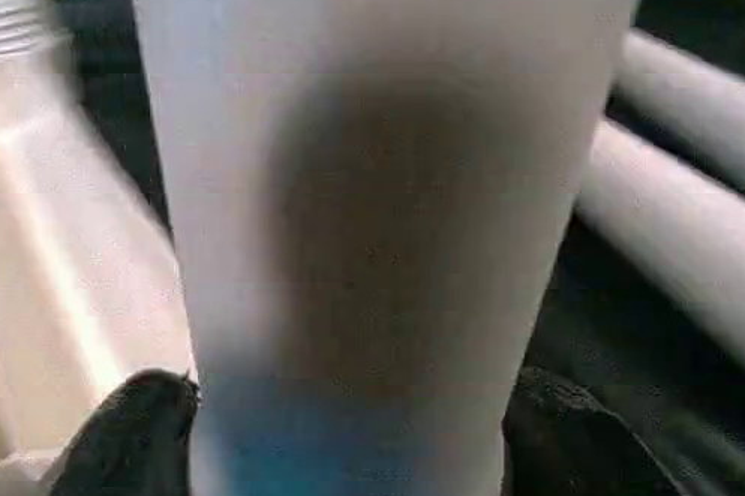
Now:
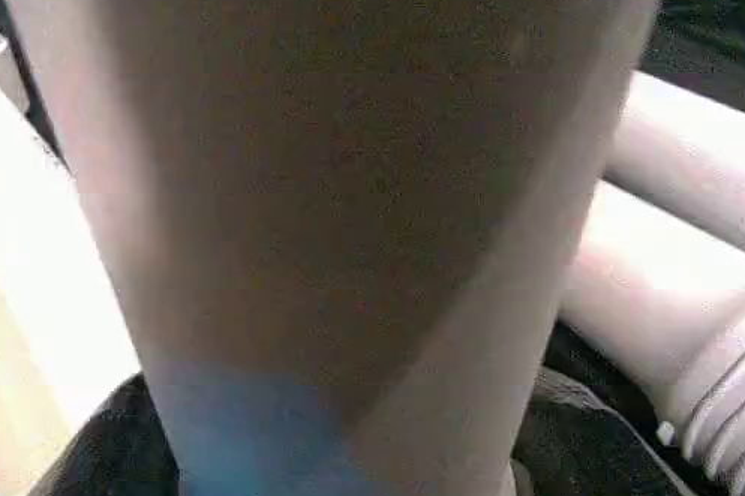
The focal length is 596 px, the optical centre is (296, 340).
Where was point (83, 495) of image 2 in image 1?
on the gripper
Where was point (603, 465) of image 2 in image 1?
on the gripper
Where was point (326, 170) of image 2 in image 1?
moved
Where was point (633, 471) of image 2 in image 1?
on the gripper
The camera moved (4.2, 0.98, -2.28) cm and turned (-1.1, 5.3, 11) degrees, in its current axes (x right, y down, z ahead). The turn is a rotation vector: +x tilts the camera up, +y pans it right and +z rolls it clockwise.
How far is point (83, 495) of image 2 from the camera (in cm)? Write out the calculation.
Same point in image 1: it moves with the camera, so can't triangulate
Estimated depth ~ 6.9 cm
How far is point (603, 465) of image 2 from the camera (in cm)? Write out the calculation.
Same point in image 1: it moves with the camera, so can't triangulate
Estimated depth ~ 7.2 cm
